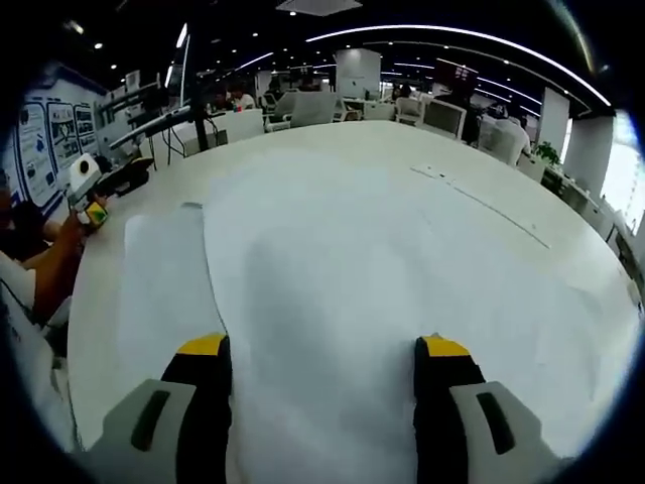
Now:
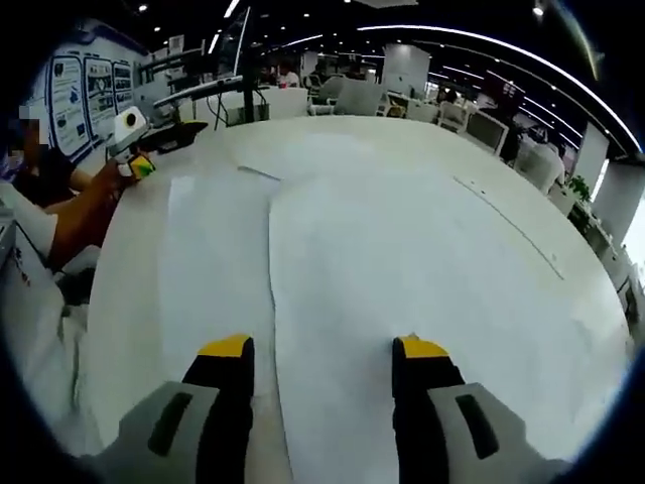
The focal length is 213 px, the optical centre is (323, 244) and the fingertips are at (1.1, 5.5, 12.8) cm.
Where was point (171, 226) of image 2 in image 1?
[129, 269]
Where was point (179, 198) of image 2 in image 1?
[134, 239]
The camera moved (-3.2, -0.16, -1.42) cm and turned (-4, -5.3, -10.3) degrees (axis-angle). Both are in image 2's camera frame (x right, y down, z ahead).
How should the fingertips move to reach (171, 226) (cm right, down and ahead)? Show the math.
Match in image 1: (129, 269)
Lens distortion: too large to triangulate
Estimated depth ≈ 18.7 cm
Right of the camera ≈ -16.3 cm
Down from the camera ≈ -2.0 cm
Offset = (right, down, depth) - fingertips = (-16.3, -2.0, 18.7) - (1.1, 5.5, 12.8) = (-17.4, -7.5, 5.9) cm
If I closed now, would that point be between the fingertips? no
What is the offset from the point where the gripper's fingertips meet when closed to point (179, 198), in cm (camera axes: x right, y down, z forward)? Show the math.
Match in image 1: (134, 239)
Lens distortion: too large to triangulate
Estimated depth ≈ 22.6 cm
Right of the camera ≈ -18.6 cm
Down from the camera ≈ -6.1 cm
Offset = (right, down, depth) - fingertips = (-18.6, -6.1, 22.6) - (1.1, 5.5, 12.8) = (-19.7, -11.6, 9.8) cm
If I closed now, would that point be between the fingertips? no
